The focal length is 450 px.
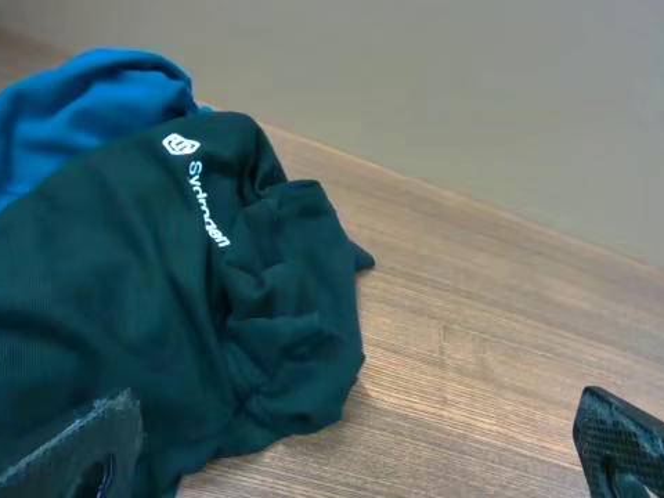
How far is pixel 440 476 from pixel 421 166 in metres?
0.42

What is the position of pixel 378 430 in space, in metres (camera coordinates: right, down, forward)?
(0.029, 0.111, 0.273)

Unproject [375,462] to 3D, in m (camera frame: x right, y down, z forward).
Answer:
(0.025, 0.123, 0.256)

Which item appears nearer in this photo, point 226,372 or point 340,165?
point 226,372

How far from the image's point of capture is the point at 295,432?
10.00 inches

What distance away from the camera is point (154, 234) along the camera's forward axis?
0.869 feet

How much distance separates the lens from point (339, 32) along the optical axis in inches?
20.73

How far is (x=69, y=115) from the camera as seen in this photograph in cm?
31.6

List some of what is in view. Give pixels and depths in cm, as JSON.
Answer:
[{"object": "blue garment", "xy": [71, 96], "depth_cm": 32.0}]

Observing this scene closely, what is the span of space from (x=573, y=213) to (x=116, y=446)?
2.079ft

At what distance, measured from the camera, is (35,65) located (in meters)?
0.54

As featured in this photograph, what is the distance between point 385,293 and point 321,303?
0.296 ft

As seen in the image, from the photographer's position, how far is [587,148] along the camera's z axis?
1.775ft

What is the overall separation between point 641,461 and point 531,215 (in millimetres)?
589

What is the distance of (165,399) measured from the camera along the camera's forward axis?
0.709 feet

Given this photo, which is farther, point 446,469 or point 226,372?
point 446,469

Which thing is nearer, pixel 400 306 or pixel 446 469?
pixel 446 469

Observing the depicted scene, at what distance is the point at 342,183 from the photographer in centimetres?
52.6
